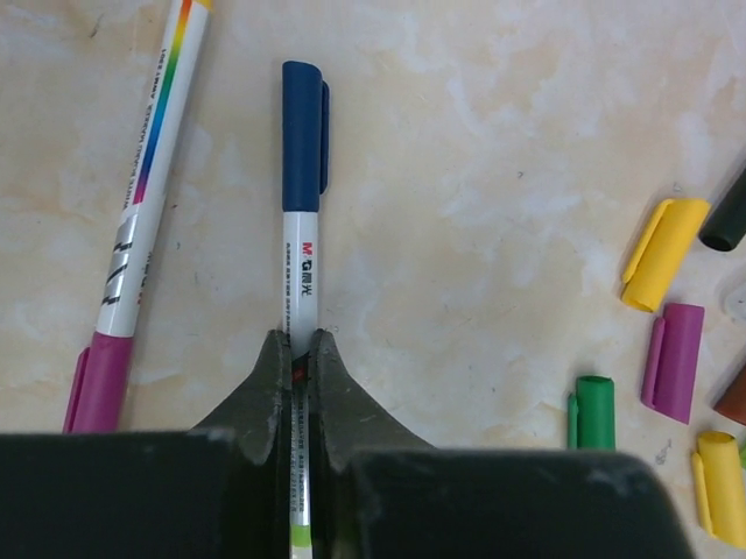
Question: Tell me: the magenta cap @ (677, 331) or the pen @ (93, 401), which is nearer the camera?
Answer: That's the pen.

